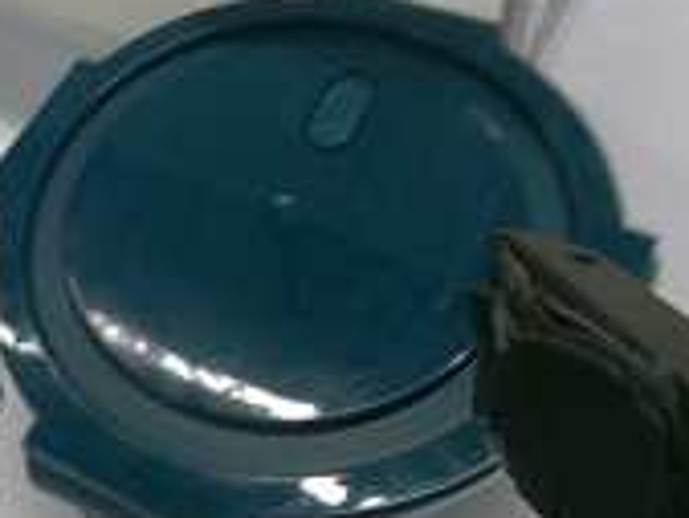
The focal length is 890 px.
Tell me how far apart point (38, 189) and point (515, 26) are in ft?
0.43

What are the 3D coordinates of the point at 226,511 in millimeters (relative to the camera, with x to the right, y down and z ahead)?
(-24, 50, 175)

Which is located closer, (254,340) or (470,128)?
(254,340)

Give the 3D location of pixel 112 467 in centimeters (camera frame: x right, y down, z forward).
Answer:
(-4.9, 4.4, 18.1)

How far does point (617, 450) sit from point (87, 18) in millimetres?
289

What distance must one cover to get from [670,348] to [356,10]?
0.18 meters

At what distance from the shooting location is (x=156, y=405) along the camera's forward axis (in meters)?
0.19

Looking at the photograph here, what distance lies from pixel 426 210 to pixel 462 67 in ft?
0.15

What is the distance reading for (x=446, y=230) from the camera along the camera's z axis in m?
0.21

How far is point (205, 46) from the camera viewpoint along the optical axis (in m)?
0.24

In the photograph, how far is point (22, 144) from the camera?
8.75 inches

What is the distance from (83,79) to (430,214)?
0.10m

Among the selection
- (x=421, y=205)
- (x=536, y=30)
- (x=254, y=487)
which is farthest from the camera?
(x=536, y=30)

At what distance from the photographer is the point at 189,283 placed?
0.20 metres

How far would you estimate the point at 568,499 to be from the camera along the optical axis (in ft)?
0.30

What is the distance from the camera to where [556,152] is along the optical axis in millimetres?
219

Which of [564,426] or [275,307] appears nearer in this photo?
[564,426]

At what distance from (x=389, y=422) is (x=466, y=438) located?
15mm

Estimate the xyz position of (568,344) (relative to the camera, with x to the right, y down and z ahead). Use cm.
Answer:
(2.1, 0.8, 9.2)

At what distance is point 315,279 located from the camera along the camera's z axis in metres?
0.20

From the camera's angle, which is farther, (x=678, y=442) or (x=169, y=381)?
(x=169, y=381)

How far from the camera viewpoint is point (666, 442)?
7.9 centimetres

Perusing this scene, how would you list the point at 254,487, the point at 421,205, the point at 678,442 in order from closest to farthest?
the point at 678,442 < the point at 254,487 < the point at 421,205
